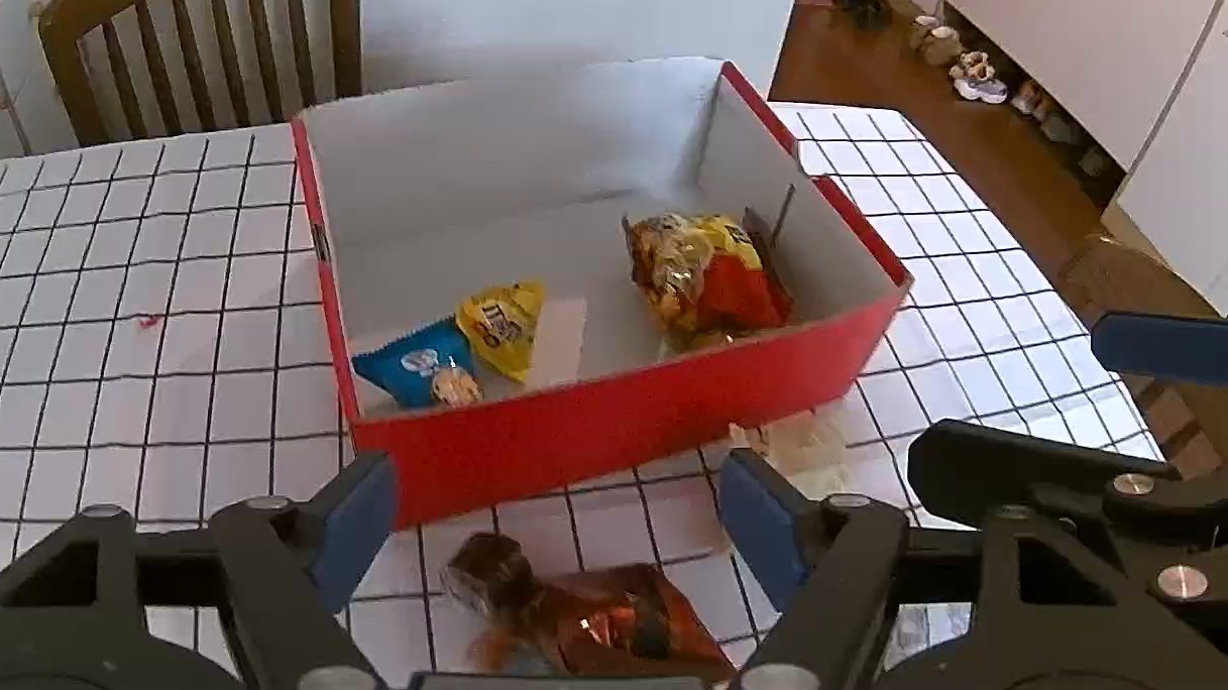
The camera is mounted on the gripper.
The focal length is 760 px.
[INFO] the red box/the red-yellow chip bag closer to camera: The red box.
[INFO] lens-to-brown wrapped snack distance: 0.264 m.
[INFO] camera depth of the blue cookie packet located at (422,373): 0.371 m.
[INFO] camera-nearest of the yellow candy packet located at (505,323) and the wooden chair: The yellow candy packet.
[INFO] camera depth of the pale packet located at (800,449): 0.355 m.
